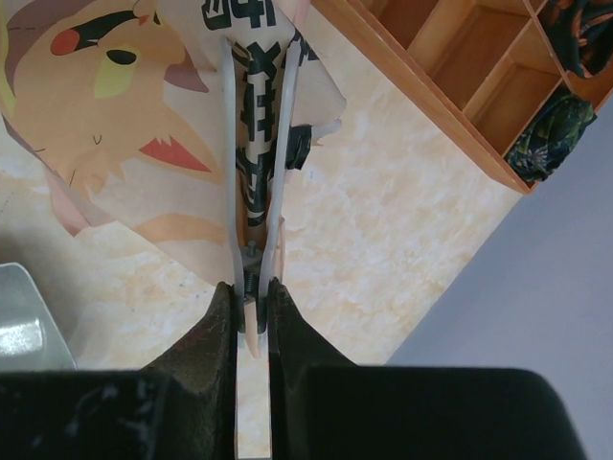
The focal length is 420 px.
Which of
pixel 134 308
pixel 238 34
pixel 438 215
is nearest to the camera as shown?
pixel 238 34

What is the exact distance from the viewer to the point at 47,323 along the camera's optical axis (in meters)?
0.266

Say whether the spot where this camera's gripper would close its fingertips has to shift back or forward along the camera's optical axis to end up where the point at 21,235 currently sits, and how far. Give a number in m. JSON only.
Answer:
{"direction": "forward", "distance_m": 0.100}

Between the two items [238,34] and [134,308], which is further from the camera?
[134,308]

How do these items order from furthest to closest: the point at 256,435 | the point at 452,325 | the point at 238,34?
the point at 452,325, the point at 256,435, the point at 238,34

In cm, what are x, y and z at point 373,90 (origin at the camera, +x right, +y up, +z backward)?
(5.2, 11.1, -33.6)

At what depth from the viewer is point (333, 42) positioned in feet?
0.973

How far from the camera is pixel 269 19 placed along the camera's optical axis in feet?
0.328

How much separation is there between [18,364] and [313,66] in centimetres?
30.8

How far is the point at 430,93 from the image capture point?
12.08 inches

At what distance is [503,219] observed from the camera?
56.2 cm

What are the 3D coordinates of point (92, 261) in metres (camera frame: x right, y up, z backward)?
(-0.153, -0.022, -0.283)

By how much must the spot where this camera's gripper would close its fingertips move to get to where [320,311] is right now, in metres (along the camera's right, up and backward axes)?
(0.031, -0.067, -0.303)

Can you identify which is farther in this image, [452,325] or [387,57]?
[452,325]

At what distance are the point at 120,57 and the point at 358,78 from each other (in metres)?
0.222

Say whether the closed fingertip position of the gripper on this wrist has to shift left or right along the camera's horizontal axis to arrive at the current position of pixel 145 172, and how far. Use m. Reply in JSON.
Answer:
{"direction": "left", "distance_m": 0.043}

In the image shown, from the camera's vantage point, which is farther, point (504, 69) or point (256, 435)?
point (256, 435)

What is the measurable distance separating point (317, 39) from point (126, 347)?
286 millimetres

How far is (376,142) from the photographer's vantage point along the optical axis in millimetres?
367

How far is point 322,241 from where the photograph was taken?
39.5 centimetres

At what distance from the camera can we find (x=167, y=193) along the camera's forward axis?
152 millimetres

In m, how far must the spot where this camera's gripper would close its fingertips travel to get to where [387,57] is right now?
0.210

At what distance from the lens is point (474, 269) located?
579 mm

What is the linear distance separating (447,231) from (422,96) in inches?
8.38

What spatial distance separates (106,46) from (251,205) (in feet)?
0.259

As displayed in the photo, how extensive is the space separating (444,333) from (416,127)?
1.149 feet

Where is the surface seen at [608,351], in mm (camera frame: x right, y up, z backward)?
(348, -140, -504)
